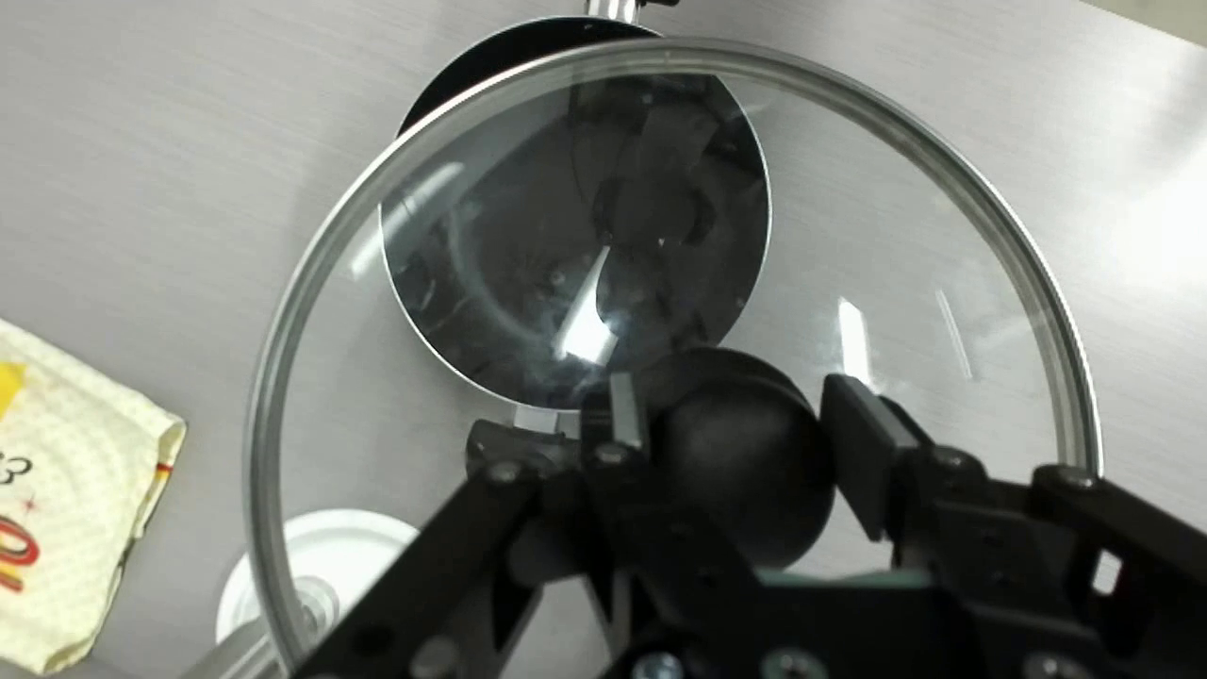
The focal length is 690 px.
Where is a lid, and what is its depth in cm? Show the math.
Location: (668, 196)
Endpoints: (251, 402), (1015, 218)
Size in pixels = sqrt((1015 - 251)**2 + (402 - 218)**2) = 786 px
Actual size ~ 23.2 cm
Depth = focal length * actual size / size in pixels = 690 * 23.2 / 786 = 20.4 cm
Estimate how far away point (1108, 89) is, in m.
0.498
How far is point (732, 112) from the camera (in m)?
0.222
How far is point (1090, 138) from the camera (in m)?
0.502
